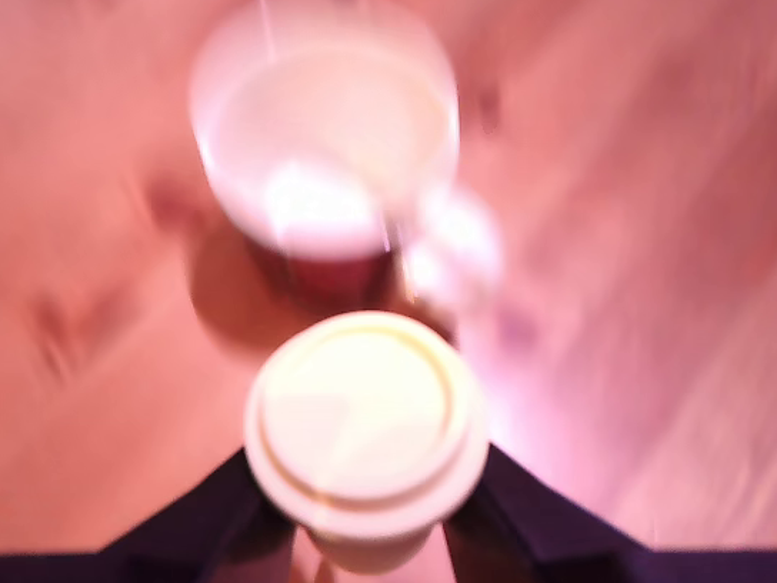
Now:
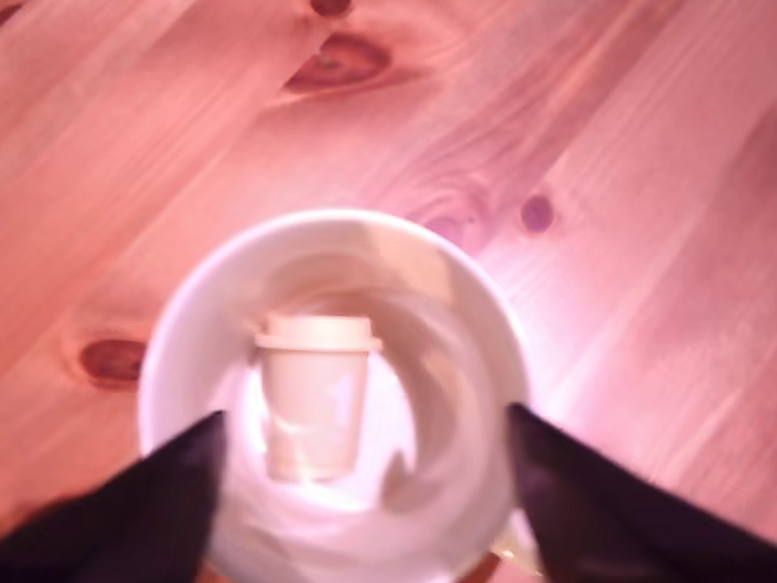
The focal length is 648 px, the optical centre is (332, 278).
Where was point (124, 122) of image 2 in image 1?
[196, 67]
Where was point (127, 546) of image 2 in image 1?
on the gripper
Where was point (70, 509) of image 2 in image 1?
on the gripper
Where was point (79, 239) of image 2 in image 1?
[159, 138]
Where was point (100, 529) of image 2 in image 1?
on the gripper
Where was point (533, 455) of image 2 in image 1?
on the gripper
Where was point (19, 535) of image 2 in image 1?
on the gripper
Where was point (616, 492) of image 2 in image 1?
on the gripper
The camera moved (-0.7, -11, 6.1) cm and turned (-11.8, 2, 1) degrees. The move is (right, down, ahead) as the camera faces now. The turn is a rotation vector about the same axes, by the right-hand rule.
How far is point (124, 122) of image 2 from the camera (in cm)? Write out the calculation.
Match in image 1: (196, 67)
Lens distortion: small
With the camera's turn undone = (196, 67) rotated by (11.8, -2, -1) degrees = (152, -93)
Parallax in y = -93 − 122 = -215 px
Pixels from centre = -93 − 278 = -371 px
Depth = (focal length × move down − pixels from centre × move ahead) / parallax = (648 × (-11) − (-371) × 6.1) / (-215) = (-7128 − (-2263.1)) / (-215) = -4864.9 / (-215) = 22.6 cm
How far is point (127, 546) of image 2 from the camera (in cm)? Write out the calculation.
Match in image 1: it moves with the camera, so can't triangulate
Depth by eye ≈ 9.0 cm
